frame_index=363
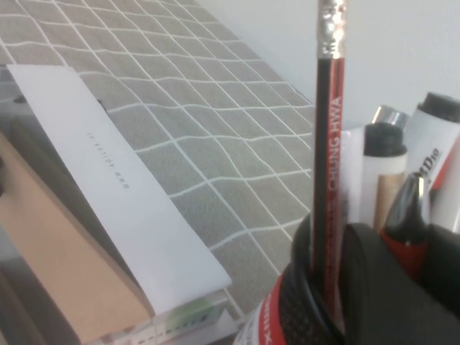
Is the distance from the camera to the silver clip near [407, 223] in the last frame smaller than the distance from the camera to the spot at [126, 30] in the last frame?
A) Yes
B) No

A)

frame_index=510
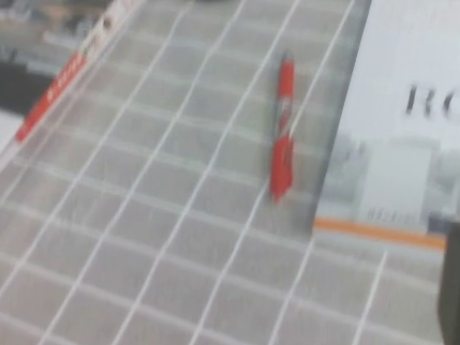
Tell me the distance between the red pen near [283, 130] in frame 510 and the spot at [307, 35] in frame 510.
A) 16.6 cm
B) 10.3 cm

B)

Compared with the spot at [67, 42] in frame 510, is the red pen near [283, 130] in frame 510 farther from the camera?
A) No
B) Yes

A)

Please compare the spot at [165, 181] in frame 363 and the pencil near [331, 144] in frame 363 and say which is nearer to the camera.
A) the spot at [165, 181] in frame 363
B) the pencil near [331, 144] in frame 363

B)

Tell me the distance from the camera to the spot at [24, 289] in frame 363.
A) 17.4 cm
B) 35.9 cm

A)

